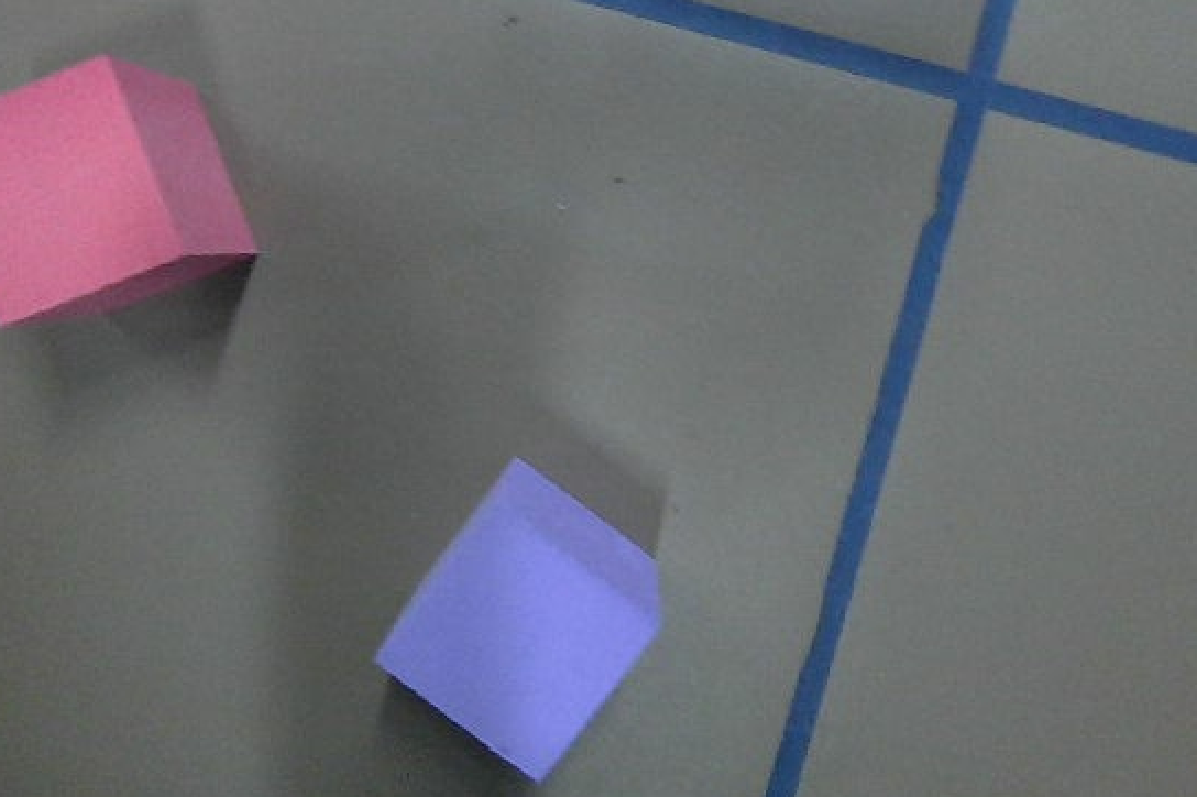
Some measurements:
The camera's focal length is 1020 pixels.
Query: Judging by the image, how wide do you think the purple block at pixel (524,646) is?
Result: About 2.4 inches.
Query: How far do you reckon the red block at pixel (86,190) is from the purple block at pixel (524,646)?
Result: Estimated: 7.1 inches.
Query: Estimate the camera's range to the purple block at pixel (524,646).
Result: 11.4 inches.
